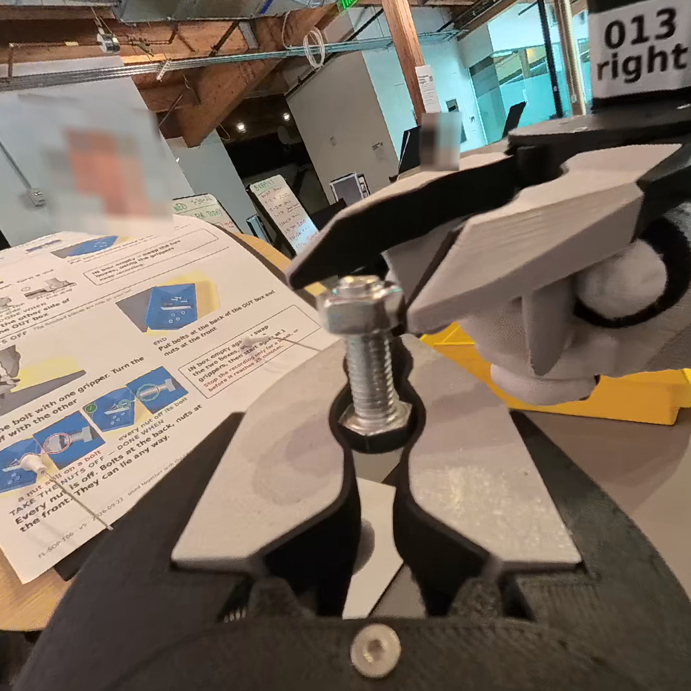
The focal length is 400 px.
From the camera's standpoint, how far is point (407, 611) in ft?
0.979

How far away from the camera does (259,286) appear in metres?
0.413

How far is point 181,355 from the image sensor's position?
13.67 inches

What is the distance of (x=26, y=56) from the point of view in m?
3.726

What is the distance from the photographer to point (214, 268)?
0.418 m

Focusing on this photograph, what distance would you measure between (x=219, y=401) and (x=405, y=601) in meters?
0.222

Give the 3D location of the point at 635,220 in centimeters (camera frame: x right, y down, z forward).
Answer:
(7.1, -3.0, 9.3)

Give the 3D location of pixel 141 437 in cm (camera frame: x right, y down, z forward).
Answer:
(-14.5, 6.9, 29.5)

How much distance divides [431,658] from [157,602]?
0.040m

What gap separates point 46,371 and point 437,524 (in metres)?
0.348

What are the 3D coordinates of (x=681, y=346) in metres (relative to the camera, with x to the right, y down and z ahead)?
(0.149, 0.001, 0.163)

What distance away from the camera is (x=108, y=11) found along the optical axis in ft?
10.626

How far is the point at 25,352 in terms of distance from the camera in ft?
1.067

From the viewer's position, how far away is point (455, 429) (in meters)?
0.085

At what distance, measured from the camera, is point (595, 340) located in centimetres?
14.8
